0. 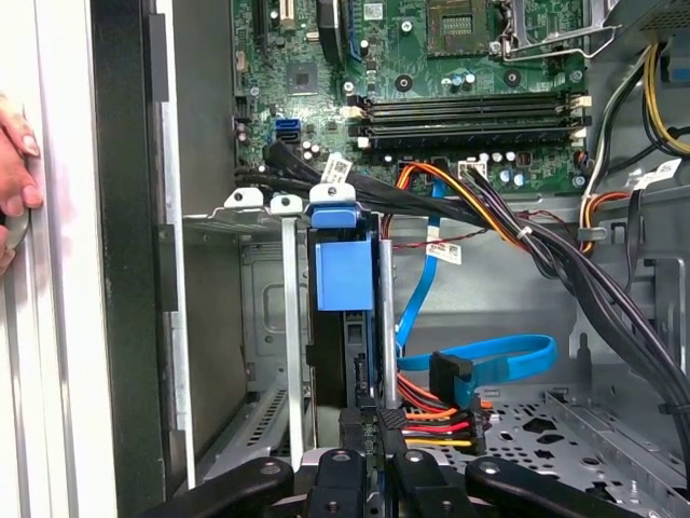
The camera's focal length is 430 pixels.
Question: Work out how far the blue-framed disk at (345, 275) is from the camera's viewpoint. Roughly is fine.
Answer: The camera sees the blue-framed disk at (345, 275) at a depth of 16 cm.

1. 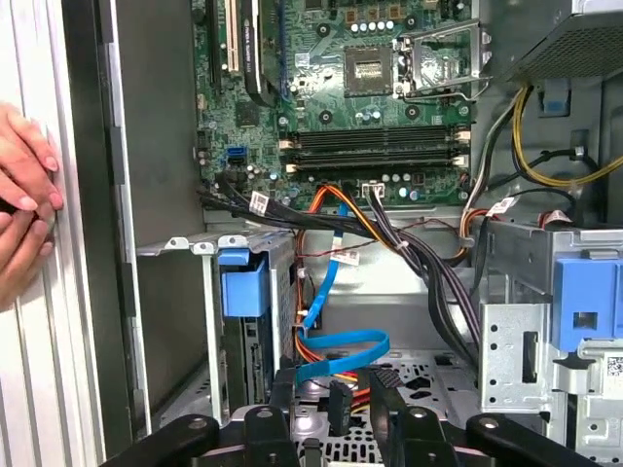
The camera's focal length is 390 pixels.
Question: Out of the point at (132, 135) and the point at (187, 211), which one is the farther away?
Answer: Seen from the camera, of the point at (132, 135) and the point at (187, 211) the further one is the point at (187, 211).

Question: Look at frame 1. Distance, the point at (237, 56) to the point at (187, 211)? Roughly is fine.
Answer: The actual distance between the point at (237, 56) and the point at (187, 211) is close to 14 cm.

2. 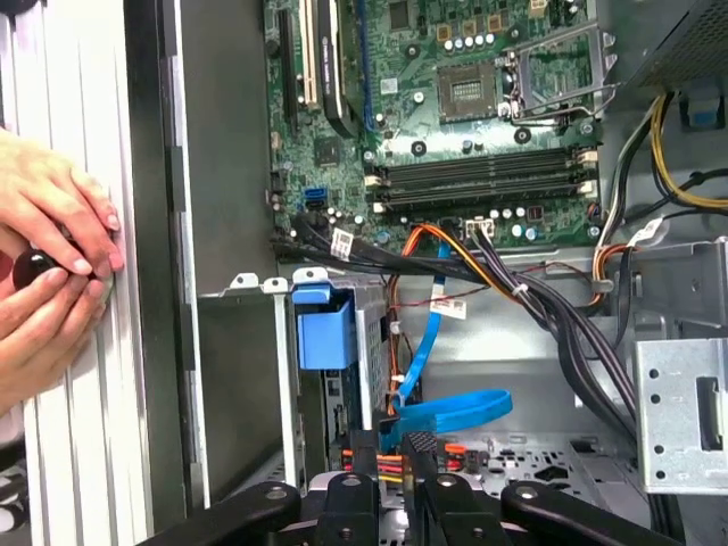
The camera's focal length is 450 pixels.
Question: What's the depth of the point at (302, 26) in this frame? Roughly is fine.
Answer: The point at (302, 26) has a depth from the camera of 36 cm.

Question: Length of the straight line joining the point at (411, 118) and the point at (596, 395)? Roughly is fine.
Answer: The actual distance between the point at (411, 118) and the point at (596, 395) is close to 23 cm.

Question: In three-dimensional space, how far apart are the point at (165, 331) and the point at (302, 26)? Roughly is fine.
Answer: The distance separating the point at (165, 331) and the point at (302, 26) is roughly 27 cm.

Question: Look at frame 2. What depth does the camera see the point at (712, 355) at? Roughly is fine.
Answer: Seen from the camera, the point at (712, 355) lies at a depth of 17 cm.

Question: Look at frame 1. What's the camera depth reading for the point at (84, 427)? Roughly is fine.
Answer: By my estimate, the point at (84, 427) is 44 cm from the camera.

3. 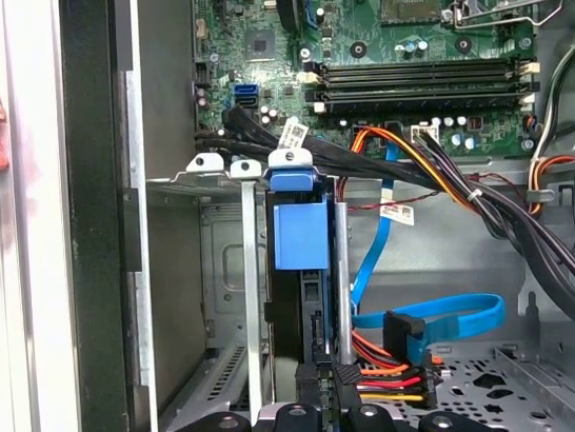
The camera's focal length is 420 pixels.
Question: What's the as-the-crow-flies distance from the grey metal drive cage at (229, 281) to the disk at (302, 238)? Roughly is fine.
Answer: Going straight from the grey metal drive cage at (229, 281) to the disk at (302, 238) covers 17 cm.

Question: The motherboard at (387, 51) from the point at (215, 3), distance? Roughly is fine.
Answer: The segment joining the motherboard at (387, 51) and the point at (215, 3) has a length of 13 cm.

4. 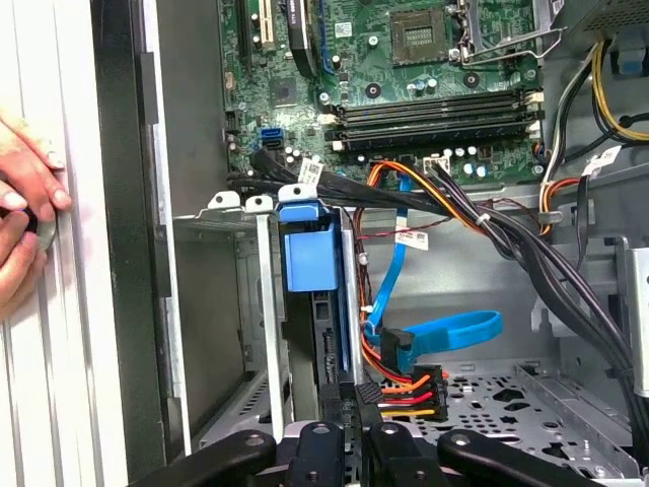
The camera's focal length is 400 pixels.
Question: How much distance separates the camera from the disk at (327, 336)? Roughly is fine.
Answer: The range from the camera to the disk at (327, 336) is 19 cm.

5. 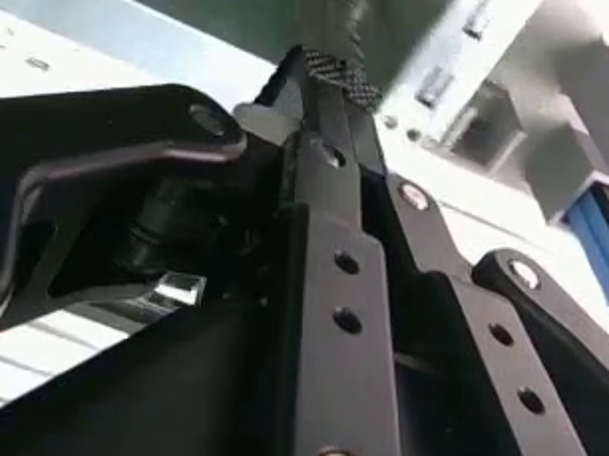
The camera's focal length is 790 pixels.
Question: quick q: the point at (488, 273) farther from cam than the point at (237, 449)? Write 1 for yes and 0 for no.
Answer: 1

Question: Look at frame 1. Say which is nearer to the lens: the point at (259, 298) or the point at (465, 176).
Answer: Of the point at (259, 298) and the point at (465, 176), nearest the camera position is the point at (259, 298).

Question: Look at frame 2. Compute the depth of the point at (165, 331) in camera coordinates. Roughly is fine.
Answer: Measured from the camera, the point at (165, 331) is 21 cm away.

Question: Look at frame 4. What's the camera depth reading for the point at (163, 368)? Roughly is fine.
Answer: The point at (163, 368) sits 18 cm from the camera.

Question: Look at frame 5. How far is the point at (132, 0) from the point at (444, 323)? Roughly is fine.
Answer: Measured point to point, the point at (132, 0) and the point at (444, 323) are 14 cm apart.

